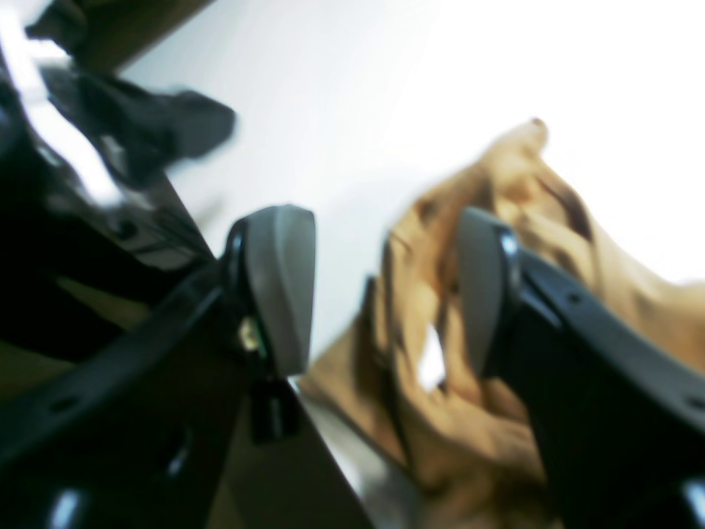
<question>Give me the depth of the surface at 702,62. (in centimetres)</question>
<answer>22.5 centimetres.</answer>
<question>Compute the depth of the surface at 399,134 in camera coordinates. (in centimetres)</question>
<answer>The depth is 27.8 centimetres.</answer>
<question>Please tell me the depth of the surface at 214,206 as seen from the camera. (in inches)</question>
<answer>Approximately 12.2 inches.</answer>
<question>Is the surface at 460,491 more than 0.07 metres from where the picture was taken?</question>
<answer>Yes</answer>
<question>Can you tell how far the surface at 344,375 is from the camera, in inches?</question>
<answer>I'd say 8.6 inches.</answer>
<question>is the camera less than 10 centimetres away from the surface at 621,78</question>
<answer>No</answer>
